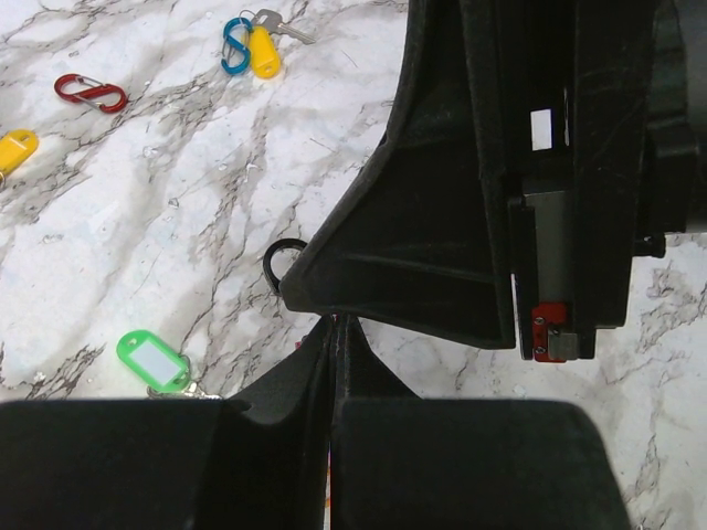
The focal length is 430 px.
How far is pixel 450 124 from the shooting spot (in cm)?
9.3

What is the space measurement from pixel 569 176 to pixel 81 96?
1.133 ft

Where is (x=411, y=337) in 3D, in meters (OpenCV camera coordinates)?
(0.034, 0.042, 0.276)

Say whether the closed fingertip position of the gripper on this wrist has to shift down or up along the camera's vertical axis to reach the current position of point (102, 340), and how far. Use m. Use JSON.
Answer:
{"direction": "down", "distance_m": 0.024}

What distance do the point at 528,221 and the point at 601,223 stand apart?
0.013m

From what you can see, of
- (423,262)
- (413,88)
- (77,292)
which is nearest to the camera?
(413,88)

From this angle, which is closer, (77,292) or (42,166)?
(77,292)

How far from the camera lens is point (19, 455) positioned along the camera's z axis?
0.031 metres

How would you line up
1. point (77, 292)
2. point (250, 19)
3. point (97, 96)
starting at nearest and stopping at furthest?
point (77, 292) → point (97, 96) → point (250, 19)

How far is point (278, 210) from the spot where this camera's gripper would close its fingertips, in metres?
0.166

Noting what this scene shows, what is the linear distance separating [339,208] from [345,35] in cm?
28.4

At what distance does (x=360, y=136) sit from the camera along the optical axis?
0.320 metres

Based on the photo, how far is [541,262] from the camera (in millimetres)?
93

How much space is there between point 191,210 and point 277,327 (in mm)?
101

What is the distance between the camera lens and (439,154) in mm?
104

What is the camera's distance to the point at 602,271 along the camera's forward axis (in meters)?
0.087

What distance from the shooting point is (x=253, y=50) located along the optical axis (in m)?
0.330

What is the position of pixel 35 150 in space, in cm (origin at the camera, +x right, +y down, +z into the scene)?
(-22.3, -8.3, 29.7)

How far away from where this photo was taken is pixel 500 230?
9.6cm

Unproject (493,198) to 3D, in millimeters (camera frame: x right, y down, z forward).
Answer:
(29, -15, 92)

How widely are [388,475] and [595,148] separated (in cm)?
6.8

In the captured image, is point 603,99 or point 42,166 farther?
point 42,166

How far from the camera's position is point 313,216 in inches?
11.68

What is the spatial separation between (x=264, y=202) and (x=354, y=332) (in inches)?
7.74

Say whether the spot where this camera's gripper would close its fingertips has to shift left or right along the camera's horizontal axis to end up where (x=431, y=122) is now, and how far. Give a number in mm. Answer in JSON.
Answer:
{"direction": "right", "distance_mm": 23}

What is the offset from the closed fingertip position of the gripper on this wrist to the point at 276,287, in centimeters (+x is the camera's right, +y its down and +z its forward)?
(-4.5, -0.8, 13.0)
